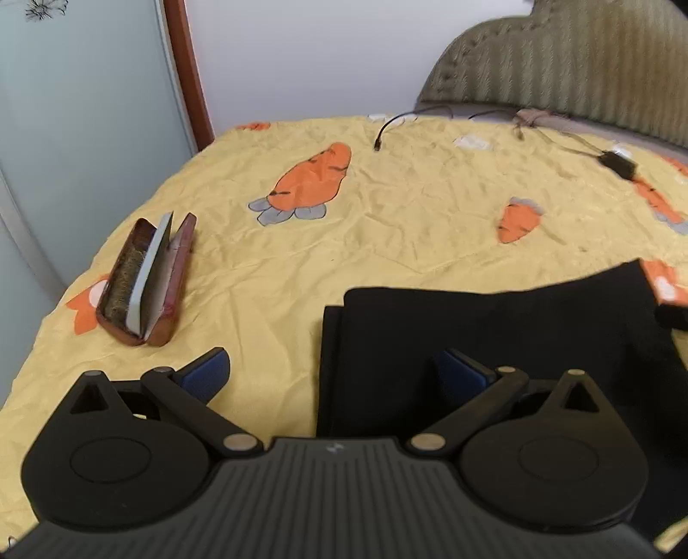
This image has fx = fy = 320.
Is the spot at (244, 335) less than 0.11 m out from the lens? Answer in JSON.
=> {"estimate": false}
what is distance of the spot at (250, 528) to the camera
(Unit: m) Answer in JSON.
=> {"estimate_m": 0.037}
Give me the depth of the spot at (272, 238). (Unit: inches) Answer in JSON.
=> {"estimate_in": 12.5}
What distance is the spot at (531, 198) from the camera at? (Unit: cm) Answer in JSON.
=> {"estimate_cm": 34.1}
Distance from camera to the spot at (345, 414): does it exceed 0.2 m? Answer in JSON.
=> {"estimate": false}
